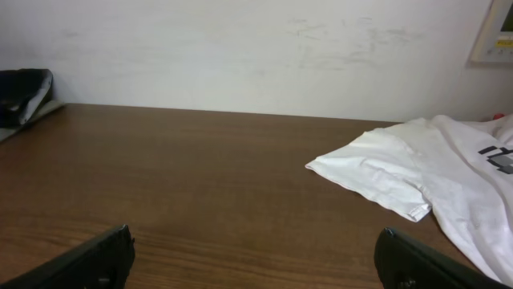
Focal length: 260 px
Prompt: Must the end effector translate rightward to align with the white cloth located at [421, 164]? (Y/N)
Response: Y

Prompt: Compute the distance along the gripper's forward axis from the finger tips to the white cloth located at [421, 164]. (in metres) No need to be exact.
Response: 0.29 metres forward.

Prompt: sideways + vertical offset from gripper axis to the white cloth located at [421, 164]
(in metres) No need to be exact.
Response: 0.26 metres right / 0.13 metres down.

